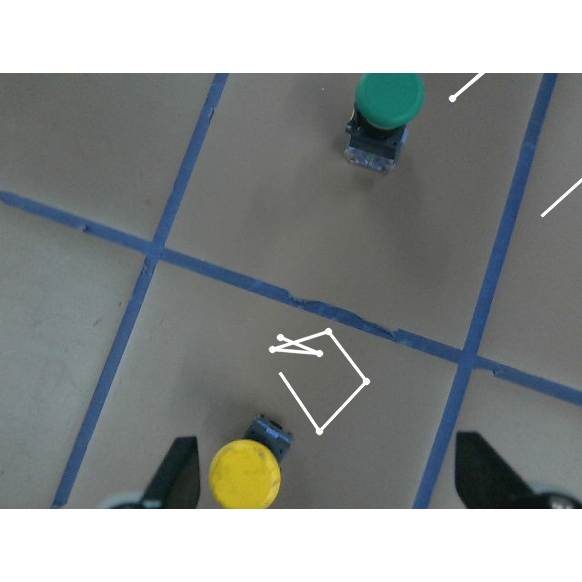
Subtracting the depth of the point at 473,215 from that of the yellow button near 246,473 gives -7.6 centimetres.
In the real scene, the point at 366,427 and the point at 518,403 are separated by 10.4 centimetres, point to point.
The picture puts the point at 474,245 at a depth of 29.6 centimetres.
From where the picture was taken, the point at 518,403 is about 28.4 centimetres away.
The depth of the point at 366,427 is 29.0 centimetres.
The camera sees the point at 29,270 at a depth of 31.9 centimetres.
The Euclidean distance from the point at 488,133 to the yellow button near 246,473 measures 27.8 centimetres.
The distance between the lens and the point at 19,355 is 31.3 centimetres.
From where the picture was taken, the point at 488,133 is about 30.1 centimetres away.
